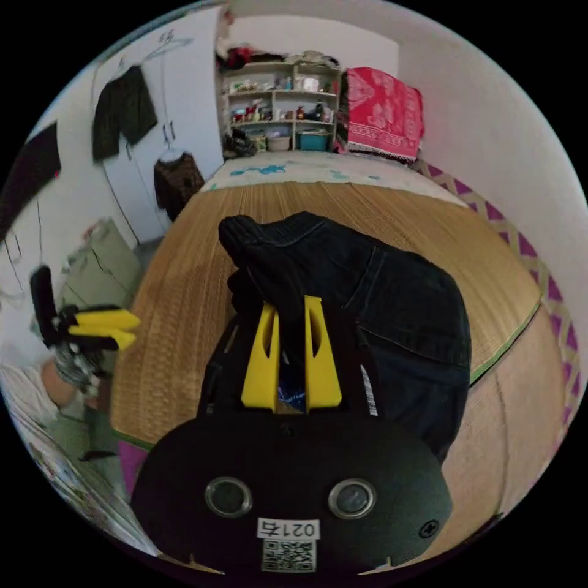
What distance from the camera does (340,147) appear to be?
1.42 meters

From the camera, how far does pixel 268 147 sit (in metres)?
1.49

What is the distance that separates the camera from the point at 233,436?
4.3 centimetres

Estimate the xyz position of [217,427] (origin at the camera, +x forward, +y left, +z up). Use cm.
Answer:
(4.5, 2.7, -4.2)

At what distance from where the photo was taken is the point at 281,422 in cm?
4.8

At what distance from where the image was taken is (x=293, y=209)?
58.3cm

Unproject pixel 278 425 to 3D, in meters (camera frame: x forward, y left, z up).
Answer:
(0.047, 0.006, -0.040)

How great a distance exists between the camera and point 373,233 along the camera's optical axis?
1.588ft

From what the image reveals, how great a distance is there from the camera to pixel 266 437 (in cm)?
4.4

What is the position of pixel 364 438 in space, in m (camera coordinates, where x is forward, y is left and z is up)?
(0.042, -0.022, -0.044)

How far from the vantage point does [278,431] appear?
0.05 m

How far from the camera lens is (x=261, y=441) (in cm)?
4.3
